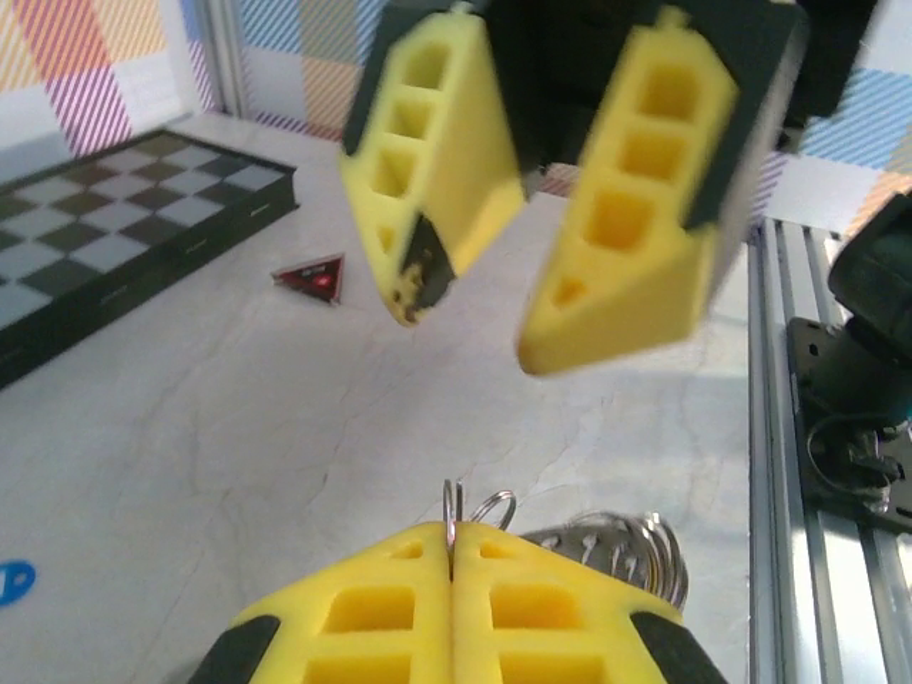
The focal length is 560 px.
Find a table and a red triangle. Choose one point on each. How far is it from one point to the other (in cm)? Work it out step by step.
Table: at (214, 470), depth ≈ 32.3 cm
Red triangle: at (311, 278), depth ≈ 46.3 cm
Offset in the image plane ≈ 13.0 cm
Depth offset = 46.3 - 32.3 = 14.0 cm
Total distance = √(offset in the image plane² + depth offset²) = √(13.0² + 14.0²) = 19.1 cm
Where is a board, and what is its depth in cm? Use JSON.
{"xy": [100, 214], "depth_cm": 45.5}
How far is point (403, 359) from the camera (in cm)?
40.9
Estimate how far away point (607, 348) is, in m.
0.105
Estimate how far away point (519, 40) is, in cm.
13.0
